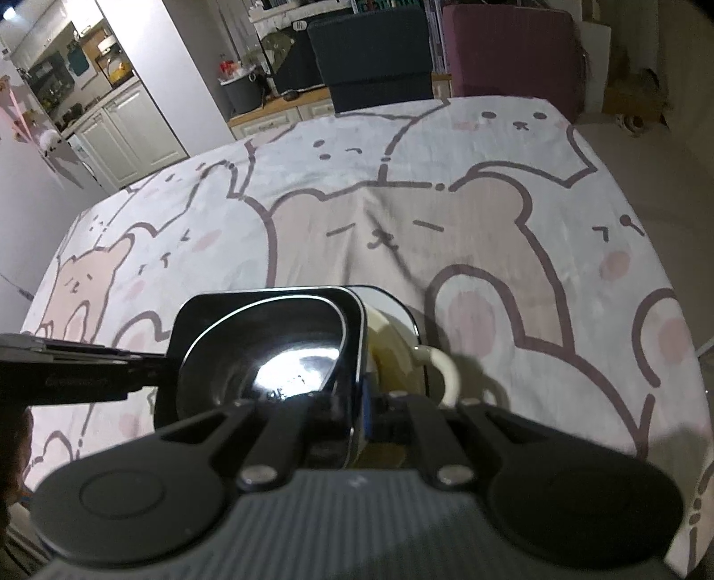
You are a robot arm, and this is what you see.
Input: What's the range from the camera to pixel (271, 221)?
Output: Roughly 41 centimeters.
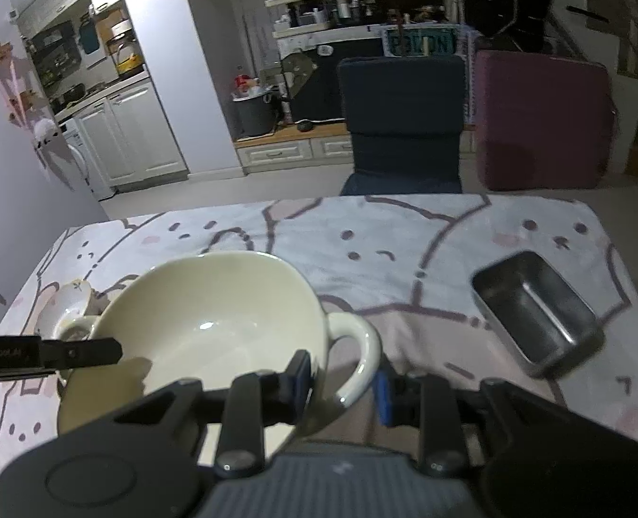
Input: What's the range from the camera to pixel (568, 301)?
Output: Roughly 32 centimeters.
